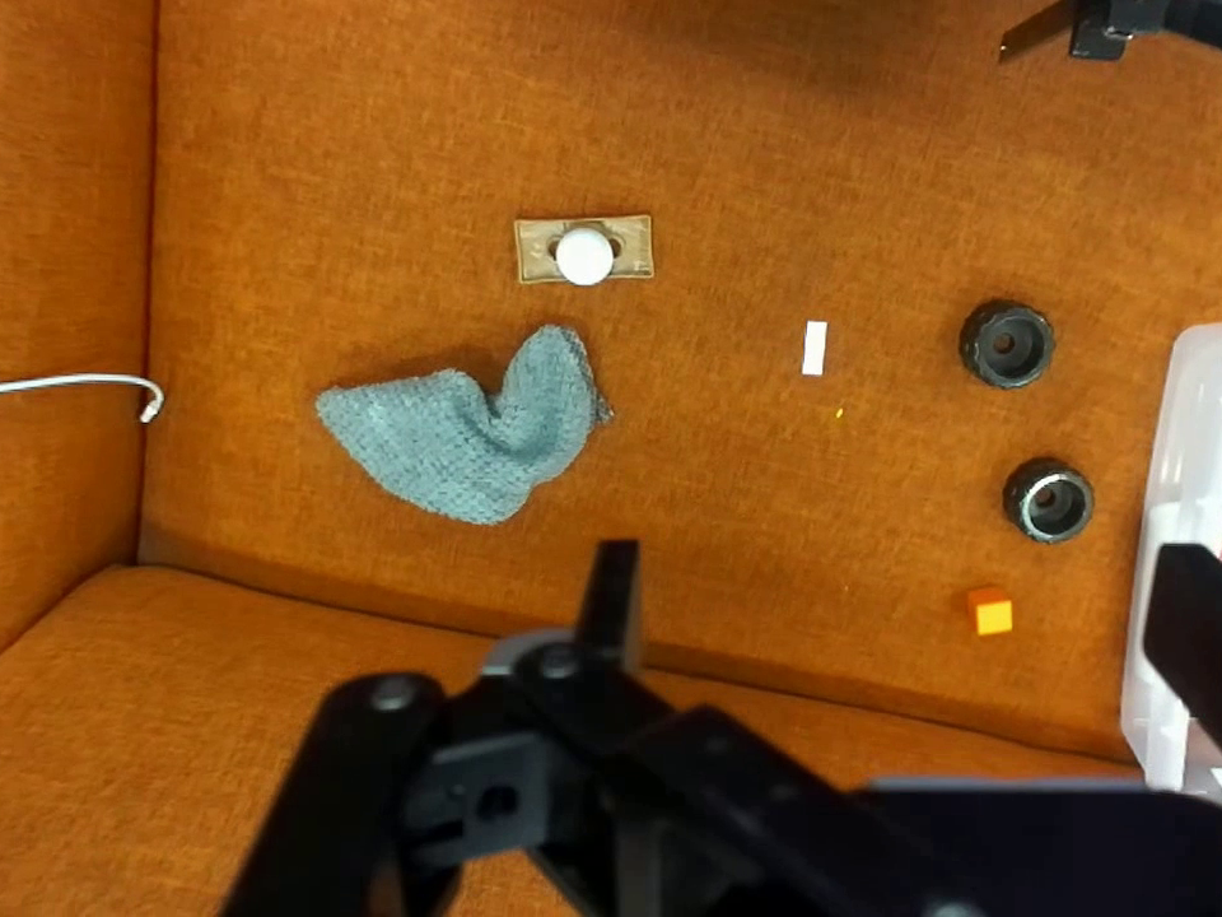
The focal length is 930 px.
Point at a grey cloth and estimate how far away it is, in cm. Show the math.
Pixel: (466, 434)
Opposite edges: (450, 369), (496, 524)
Size in pixels = sqrt((496 - 450)**2 + (524 - 369)**2) = 162 px
True size ~ 10.6 cm
Distance from the camera = focal length * true size / size in pixels = 930 * 10.6 / 162 = 60.9 cm
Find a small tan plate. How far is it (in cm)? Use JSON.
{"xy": [539, 250], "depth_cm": 62.9}
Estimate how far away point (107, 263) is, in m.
0.610
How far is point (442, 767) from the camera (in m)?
0.106
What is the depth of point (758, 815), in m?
0.083
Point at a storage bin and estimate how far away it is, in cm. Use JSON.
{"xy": [1204, 420], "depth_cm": 62.6}
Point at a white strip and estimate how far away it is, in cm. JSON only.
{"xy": [815, 347], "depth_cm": 66.7}
